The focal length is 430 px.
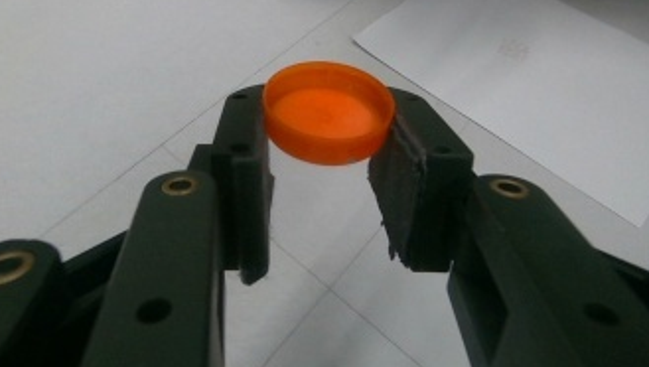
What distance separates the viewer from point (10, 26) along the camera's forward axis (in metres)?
0.209

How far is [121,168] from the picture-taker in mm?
169

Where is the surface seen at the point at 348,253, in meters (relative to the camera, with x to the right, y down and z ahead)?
(0.008, 0.025, 0.158)

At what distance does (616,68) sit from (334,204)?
0.535ft

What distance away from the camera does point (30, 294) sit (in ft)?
0.172

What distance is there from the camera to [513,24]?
9.17 inches

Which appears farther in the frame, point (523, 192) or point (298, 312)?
point (298, 312)

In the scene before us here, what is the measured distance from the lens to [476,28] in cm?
22.9

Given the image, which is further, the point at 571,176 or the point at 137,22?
the point at 137,22

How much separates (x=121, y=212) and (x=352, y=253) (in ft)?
0.292

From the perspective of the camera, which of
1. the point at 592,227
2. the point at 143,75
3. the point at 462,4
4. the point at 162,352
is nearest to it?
the point at 162,352

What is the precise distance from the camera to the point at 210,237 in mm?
64

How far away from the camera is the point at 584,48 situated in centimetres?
22.6

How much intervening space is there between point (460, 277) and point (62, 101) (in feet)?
0.609

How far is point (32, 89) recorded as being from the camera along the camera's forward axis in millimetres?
188

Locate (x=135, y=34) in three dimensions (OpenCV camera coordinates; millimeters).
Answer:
(-98, -77, 212)

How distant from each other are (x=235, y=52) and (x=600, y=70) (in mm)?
181

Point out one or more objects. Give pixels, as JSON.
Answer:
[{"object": "orange cap", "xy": [328, 111]}]
